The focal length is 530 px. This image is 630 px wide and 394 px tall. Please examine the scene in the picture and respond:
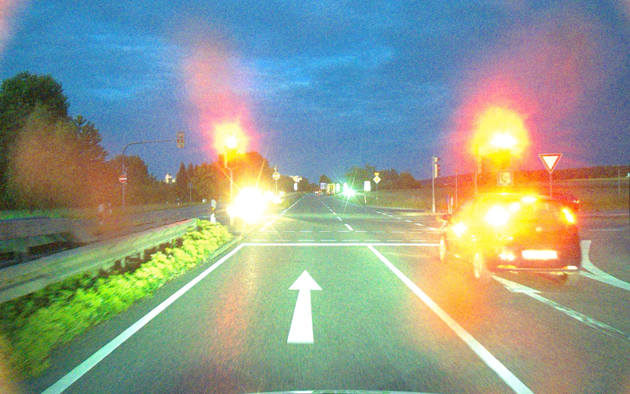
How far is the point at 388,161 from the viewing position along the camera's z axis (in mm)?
56199

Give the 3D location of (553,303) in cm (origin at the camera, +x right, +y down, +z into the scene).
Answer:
(318, 143, 724)

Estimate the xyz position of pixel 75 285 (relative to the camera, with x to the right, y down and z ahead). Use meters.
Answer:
(-3.03, 1.08, 6.56)

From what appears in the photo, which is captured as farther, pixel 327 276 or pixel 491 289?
pixel 327 276

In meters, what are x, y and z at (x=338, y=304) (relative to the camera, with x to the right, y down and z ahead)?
(0.25, 1.41, 7.08)

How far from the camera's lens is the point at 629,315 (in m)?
6.68

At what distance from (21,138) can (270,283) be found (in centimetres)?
4252

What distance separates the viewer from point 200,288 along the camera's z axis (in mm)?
8109

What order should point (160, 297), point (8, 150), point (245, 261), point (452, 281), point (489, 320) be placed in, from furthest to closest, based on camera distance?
point (8, 150), point (245, 261), point (452, 281), point (160, 297), point (489, 320)

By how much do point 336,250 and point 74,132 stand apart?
115ft

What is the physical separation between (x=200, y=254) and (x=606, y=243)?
1188cm

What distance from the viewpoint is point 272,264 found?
10.7 meters

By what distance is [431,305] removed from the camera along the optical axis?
23.1ft

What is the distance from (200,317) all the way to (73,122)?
47338 mm

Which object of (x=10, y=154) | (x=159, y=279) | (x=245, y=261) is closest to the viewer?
(x=159, y=279)

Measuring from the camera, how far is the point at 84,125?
159ft

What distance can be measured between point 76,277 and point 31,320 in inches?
63.3

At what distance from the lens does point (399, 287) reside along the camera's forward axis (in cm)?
832

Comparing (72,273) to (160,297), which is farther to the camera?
(160,297)

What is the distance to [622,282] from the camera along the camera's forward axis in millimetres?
9083

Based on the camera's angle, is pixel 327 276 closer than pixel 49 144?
Yes

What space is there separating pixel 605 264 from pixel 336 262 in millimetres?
5686

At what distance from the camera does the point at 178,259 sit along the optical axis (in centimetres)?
963
